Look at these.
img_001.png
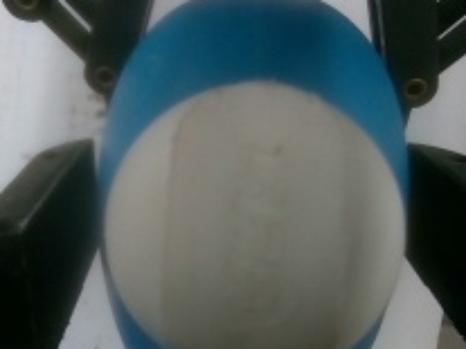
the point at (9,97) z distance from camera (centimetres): 32.2
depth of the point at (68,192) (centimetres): 8.3
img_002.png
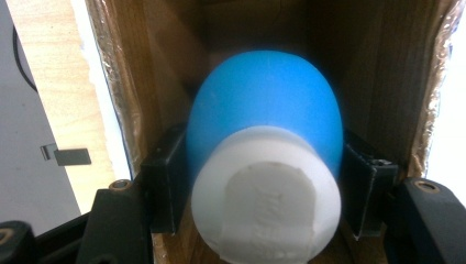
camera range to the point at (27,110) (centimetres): 104.6
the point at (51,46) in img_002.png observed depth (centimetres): 25.6
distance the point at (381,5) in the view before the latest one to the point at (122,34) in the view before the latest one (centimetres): 5.2
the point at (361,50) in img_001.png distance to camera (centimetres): 7.5
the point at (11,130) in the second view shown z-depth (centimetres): 108.5
